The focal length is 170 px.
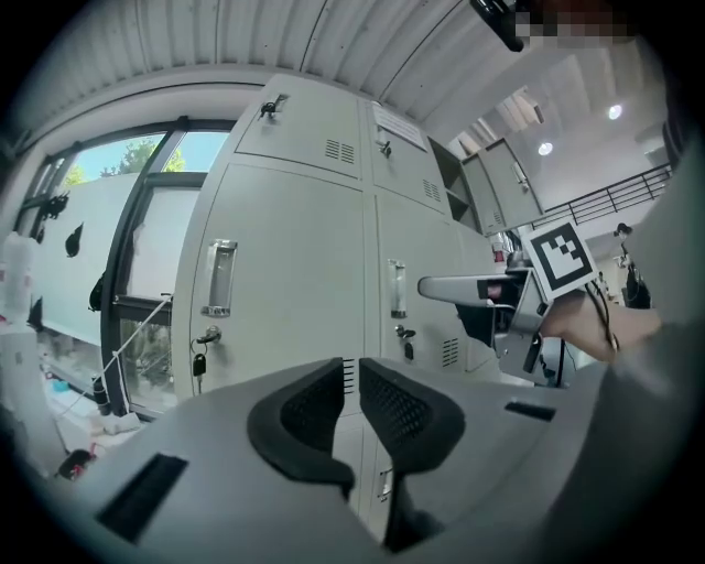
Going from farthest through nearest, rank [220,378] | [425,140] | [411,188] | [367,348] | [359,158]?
1. [425,140]
2. [411,188]
3. [359,158]
4. [367,348]
5. [220,378]

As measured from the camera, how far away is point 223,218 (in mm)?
209

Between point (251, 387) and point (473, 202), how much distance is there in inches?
35.22

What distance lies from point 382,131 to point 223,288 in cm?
57.6

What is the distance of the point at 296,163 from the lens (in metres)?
0.274

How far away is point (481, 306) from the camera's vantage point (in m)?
0.144

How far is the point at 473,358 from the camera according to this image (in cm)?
38.6

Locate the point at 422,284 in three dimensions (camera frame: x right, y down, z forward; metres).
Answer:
(0.090, 0.009, 0.196)

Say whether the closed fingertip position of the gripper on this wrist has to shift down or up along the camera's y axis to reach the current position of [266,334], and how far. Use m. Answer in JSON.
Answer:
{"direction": "down", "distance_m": 0.025}

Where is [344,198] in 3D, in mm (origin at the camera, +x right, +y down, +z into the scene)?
(-11, -152, 301)

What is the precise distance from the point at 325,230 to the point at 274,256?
3.69 inches

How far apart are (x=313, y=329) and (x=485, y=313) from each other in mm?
242

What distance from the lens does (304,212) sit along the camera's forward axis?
264mm

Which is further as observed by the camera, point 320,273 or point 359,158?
point 359,158

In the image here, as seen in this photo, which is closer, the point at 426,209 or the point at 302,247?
the point at 302,247

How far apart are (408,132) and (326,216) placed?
519mm

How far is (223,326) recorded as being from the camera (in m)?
0.188

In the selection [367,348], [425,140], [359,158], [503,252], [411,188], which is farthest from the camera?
[503,252]

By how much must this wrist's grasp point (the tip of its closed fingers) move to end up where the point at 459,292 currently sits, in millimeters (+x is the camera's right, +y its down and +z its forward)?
(110, -38, 49)

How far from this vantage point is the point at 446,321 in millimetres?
357

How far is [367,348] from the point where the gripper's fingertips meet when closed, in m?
0.171

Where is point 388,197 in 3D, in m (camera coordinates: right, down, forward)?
(0.087, -0.182, 0.350)

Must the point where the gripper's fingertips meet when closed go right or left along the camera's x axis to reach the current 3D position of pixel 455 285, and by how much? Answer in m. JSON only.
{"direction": "right", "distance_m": 0.107}

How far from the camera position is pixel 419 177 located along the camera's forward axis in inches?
16.65

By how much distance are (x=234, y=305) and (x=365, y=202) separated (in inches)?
11.64

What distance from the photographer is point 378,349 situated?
27.4 centimetres

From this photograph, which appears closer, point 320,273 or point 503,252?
point 320,273
